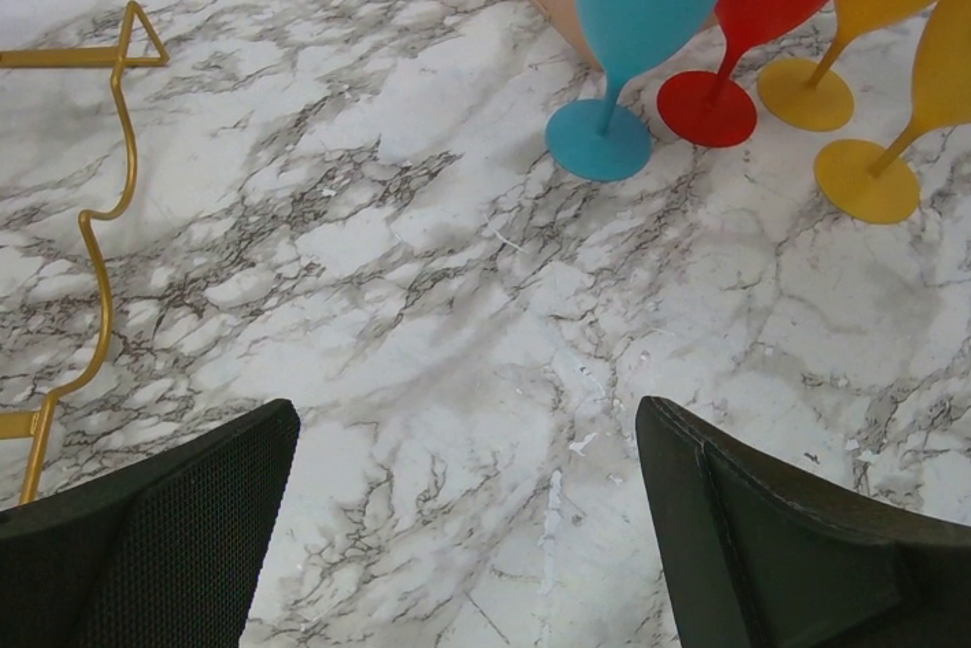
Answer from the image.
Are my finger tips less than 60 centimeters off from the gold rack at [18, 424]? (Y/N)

Y

